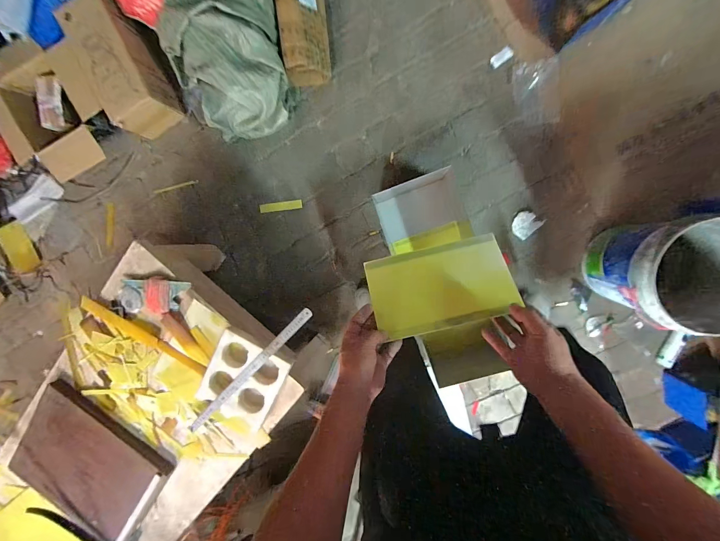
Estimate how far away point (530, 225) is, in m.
1.149
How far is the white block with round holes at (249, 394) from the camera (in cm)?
94.7
